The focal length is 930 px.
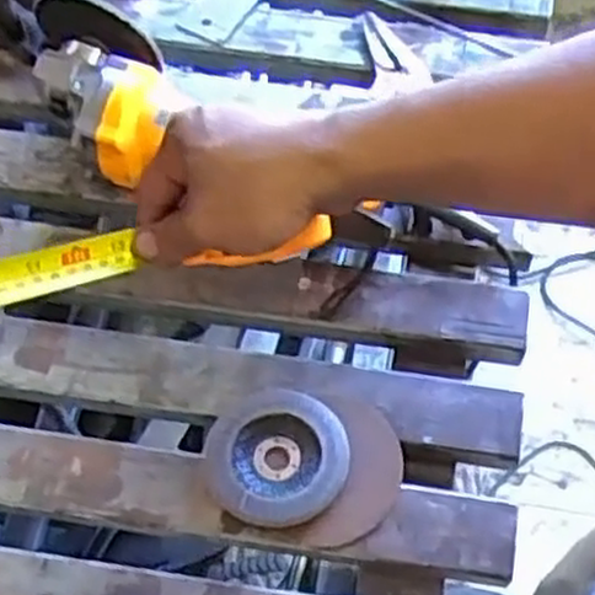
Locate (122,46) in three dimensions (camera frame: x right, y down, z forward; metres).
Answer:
(-0.119, -0.170, 0.653)

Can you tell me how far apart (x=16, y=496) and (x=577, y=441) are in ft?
3.664

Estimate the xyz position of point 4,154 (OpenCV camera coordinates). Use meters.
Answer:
(-0.212, -0.103, 0.695)

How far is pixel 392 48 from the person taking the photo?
73.4 centimetres

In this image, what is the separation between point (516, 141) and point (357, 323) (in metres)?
0.222

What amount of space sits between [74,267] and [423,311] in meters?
0.234

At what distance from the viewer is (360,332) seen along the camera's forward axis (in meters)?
0.626

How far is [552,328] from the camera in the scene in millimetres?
1560

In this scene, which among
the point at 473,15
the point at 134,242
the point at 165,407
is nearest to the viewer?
the point at 134,242

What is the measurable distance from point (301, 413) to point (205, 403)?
0.216 ft

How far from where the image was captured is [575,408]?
1.511 metres

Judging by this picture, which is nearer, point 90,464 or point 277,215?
point 277,215

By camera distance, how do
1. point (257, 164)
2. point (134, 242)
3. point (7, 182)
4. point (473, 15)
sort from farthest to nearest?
point (473, 15) > point (7, 182) > point (134, 242) > point (257, 164)

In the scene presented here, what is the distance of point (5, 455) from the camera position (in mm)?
576

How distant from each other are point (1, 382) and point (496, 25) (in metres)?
0.469

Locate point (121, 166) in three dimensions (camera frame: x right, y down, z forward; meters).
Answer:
(-0.119, -0.088, 0.643)

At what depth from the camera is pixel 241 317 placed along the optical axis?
63.7 centimetres

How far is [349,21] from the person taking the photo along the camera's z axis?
2.476 feet

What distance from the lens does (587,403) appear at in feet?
4.962

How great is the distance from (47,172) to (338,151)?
30.7 cm

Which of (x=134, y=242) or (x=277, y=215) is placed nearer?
(x=277, y=215)

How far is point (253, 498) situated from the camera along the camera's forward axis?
21.82 inches

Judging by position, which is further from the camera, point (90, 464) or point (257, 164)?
point (90, 464)
